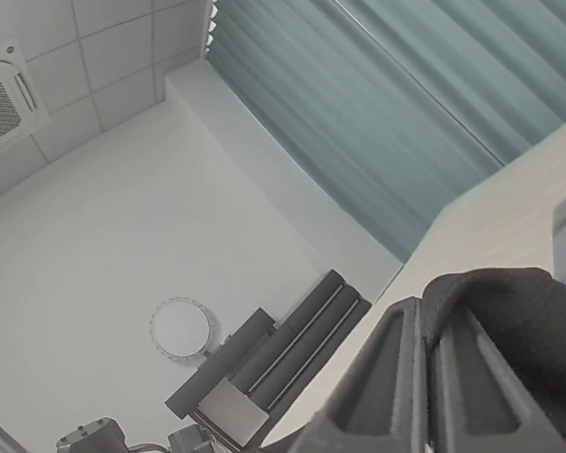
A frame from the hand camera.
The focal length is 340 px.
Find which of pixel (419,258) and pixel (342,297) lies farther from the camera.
pixel (342,297)
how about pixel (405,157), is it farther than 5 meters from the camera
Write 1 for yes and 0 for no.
0
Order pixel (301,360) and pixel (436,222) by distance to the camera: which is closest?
pixel (436,222)
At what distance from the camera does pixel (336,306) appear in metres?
2.88 meters
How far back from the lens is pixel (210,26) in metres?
2.97 meters
